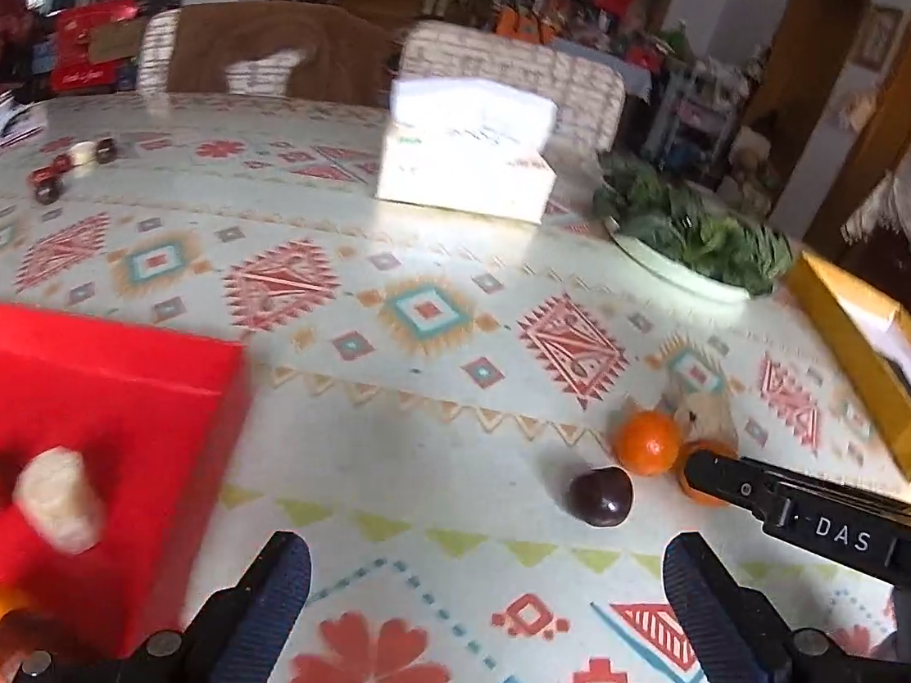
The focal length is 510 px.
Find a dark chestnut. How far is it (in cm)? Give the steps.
Pixel: (601, 495)
Endpoints: (566, 497), (632, 497)
Size in the image = 632 - 566 = 66 px
Physical size ≈ 2.9 cm
Distance = focal length × physical size / size in the image = 510 × 2.9 / 66 = 22.4 cm
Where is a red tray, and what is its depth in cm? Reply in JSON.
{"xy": [123, 403], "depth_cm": 18.8}
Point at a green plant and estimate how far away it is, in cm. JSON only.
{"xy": [669, 218], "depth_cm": 40.1}
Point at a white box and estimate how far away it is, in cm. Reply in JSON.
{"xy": [441, 169], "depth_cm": 36.4}
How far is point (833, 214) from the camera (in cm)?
219.3
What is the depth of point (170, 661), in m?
0.061
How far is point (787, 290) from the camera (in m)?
0.507
